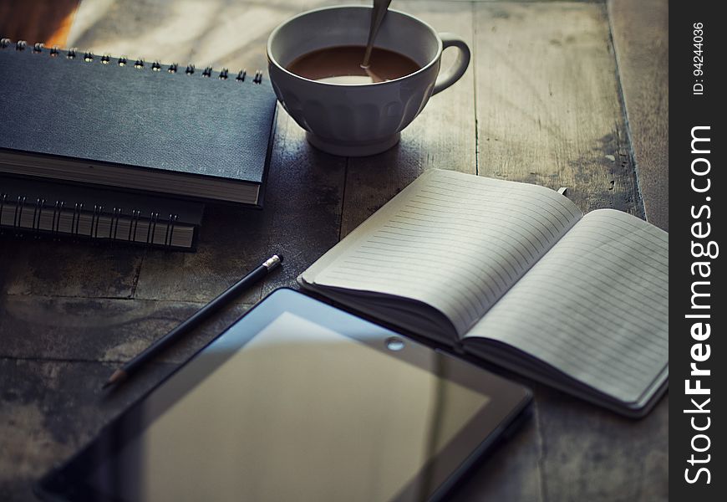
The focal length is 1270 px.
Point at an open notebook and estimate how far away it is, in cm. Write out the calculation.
Pixel: (515, 283)
Opposite edges: (349, 235), (668, 328)
Span in pixels = √((668 − 349)² + (328 − 235)²) = 332 px
True span ≈ 21.5 cm
Distance from the camera = focal length × true span ÷ span in pixels = 1270 × 21.5 ÷ 332 = 82.2 cm
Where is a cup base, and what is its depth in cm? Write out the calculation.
Pixel: (353, 146)
Opposite edges: (308, 142), (398, 142)
Span in pixels = 398 − 308 = 90 px
True span ≈ 6.8 cm
Distance from the camera = focal length × true span ÷ span in pixels = 1270 × 6.8 ÷ 90 = 96.0 cm
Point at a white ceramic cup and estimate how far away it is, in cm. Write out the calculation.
Pixel: (364, 101)
Opposite edges: (272, 84), (466, 68)
Span in pixels = √((466 − 272)² + (84 − 68)²) = 195 px
True span ≈ 14.3 cm
Distance from the camera = focal length × true span ÷ span in pixels = 1270 × 14.3 ÷ 195 = 93.1 cm
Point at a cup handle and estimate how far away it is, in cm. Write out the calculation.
Pixel: (457, 64)
Opposite edges: (442, 90), (459, 37)
Span in pixels = √((459 − 442)² + (90 − 37)²) = 56 px
True span ≈ 4.2 cm
Distance from the camera = focal length × true span ÷ span in pixels = 1270 × 4.2 ÷ 56 = 95.2 cm
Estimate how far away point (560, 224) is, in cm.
87.1
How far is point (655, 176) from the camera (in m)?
0.951
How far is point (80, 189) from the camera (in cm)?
88.2
